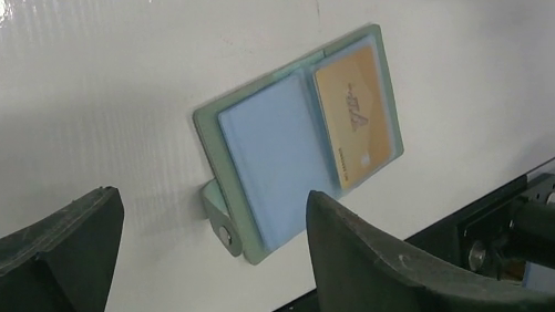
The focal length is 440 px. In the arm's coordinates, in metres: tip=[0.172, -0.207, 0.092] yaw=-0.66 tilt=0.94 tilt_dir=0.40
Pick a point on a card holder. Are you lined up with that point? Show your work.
Card holder: at (276, 135)
Spot straight below the gripper: (125, 164)
Gap right in the image: about 0.091 m
Gap up in the image: about 0.012 m
Image right, in the arm's axes = (cos(yaw), sin(yaw)) = (cos(-0.66), sin(-0.66)) = (0.790, -0.613)
Image up, in the arm's axes = (-sin(yaw), cos(yaw)) = (0.613, 0.790)
Move = gap right * image right + gap up * image up = 0.091 * (0.790, -0.613) + 0.012 * (0.613, 0.790) = (0.079, -0.046) m
Target = tip + move = (0.172, -0.207) + (0.079, -0.046) = (0.251, -0.253) m
Distance to move = sqrt(0.079^2 + (-0.046)^2) = 0.091 m
Lined up (within 0.02 m)? 0.091 >= 0.02, so no
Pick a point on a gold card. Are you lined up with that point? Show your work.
Gold card: at (349, 87)
Spot straight below the gripper: (125, 164)
Gap right in the image: about 0.151 m
Gap up in the image: about 0.042 m
Image right, in the arm's axes = (cos(yaw), sin(yaw)) = (cos(-0.66), sin(-0.66)) = (0.790, -0.613)
Image up, in the arm's axes = (-sin(yaw), cos(yaw)) = (0.613, 0.790)
Move = gap right * image right + gap up * image up = 0.151 * (0.790, -0.613) + 0.042 * (0.613, 0.790) = (0.145, -0.059) m
Target = tip + move = (0.172, -0.207) + (0.145, -0.059) = (0.317, -0.266) m
Distance to move = sqrt(0.145^2 + (-0.059)^2) = 0.157 m
Lined up (within 0.02 m)? 0.157 >= 0.02, so no
